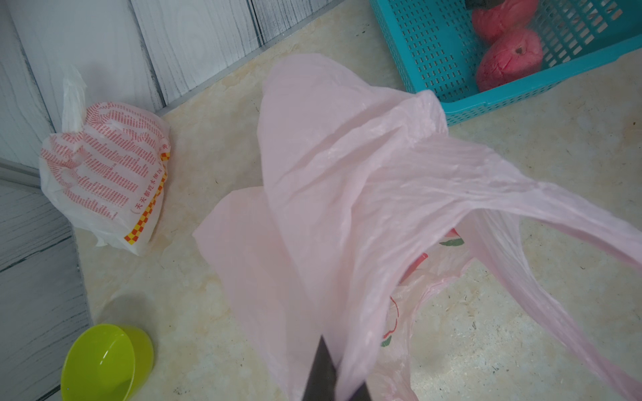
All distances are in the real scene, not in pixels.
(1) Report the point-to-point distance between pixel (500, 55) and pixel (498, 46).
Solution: 14 millimeters
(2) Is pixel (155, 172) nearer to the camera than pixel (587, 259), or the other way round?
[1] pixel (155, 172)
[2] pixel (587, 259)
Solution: [2] pixel (587, 259)
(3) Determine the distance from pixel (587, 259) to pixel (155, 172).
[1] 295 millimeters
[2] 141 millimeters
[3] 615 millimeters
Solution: [3] 615 millimeters
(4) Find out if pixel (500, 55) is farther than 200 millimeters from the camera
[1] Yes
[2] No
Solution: [1] Yes
